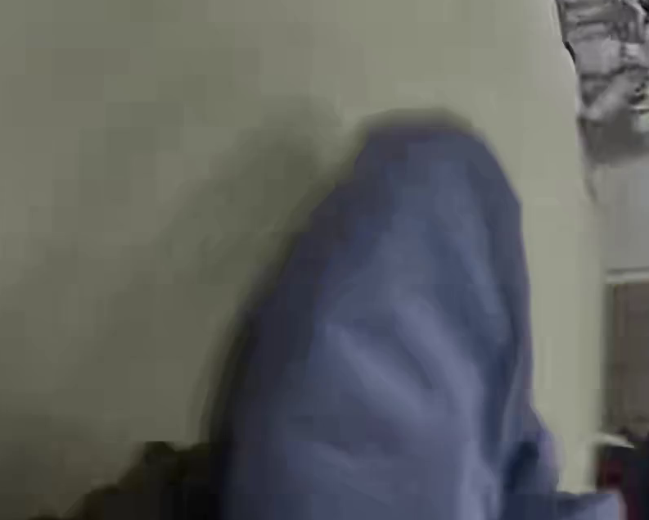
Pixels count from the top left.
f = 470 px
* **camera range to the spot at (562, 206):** 0.545 metres
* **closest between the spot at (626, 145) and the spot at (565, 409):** the spot at (565, 409)
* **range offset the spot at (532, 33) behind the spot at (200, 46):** 0.362 metres
